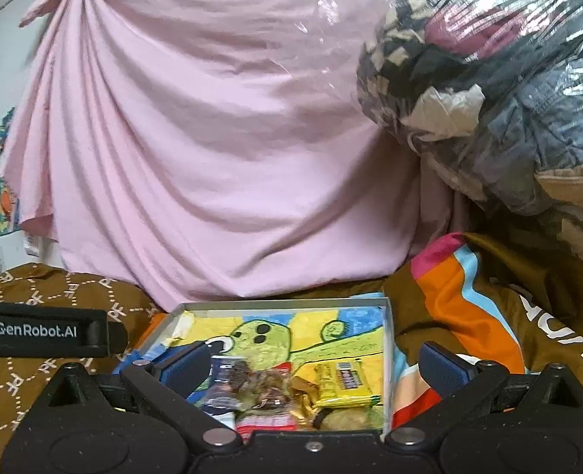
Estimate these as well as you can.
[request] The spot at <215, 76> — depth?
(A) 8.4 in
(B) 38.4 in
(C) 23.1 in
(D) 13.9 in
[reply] C
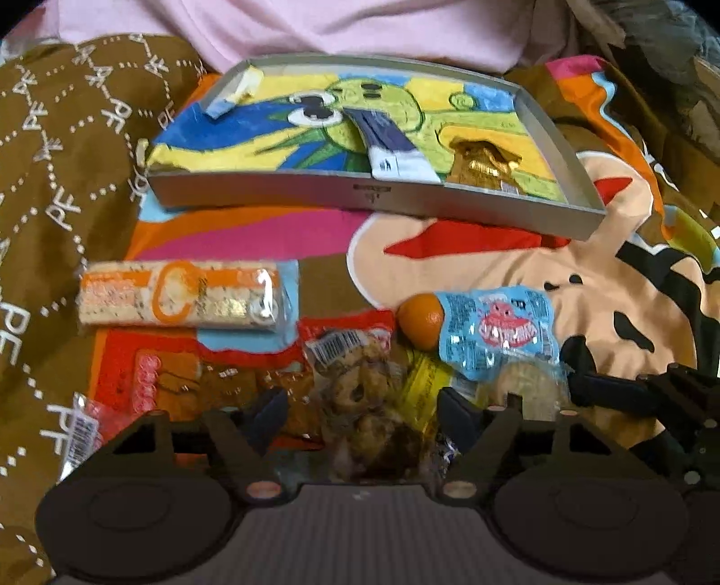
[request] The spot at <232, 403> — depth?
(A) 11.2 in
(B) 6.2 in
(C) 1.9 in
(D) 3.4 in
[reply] B
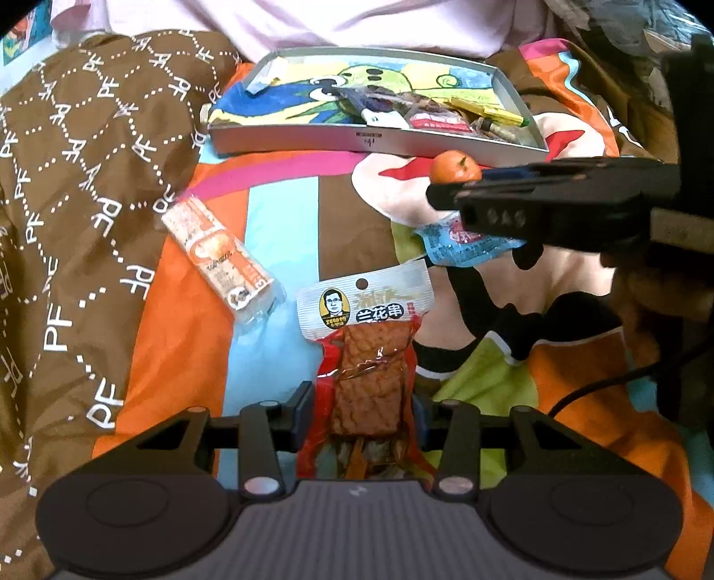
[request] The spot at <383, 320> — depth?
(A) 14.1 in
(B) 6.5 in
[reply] B
